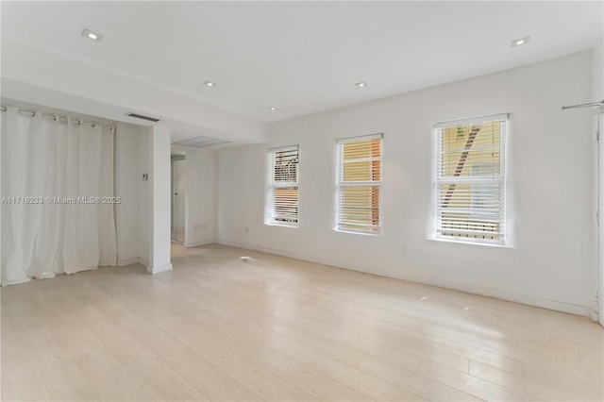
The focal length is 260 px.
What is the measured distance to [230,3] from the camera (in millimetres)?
2045

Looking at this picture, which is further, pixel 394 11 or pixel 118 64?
pixel 118 64

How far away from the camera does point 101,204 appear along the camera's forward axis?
14.9 ft

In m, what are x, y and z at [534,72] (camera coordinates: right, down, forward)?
(2.62, -1.45, 2.99)

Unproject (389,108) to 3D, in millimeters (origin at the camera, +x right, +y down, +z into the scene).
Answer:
(1333, -1419, 4043)

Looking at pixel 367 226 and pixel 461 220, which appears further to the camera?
pixel 367 226

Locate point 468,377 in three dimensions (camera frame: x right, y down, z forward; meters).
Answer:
(1.15, 1.22, 1.83)

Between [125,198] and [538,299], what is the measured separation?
6207mm

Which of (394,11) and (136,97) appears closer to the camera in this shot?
(394,11)

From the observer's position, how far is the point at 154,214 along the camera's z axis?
4223 millimetres

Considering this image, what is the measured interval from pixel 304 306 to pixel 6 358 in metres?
2.48

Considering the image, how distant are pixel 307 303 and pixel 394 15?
9.67 feet

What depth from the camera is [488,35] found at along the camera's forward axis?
2.45 metres

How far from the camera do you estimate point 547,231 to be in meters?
2.94

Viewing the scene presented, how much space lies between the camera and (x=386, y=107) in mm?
4070

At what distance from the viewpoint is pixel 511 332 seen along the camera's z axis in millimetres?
2439

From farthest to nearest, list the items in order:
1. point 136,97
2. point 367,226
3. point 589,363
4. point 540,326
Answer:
point 367,226, point 136,97, point 540,326, point 589,363

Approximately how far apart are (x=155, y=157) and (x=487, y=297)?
5063 millimetres

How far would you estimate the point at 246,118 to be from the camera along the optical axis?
5055mm

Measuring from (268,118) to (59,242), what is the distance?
399cm

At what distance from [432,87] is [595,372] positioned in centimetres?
331

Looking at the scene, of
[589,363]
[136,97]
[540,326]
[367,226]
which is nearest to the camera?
[589,363]

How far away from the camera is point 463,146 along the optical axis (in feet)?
11.6
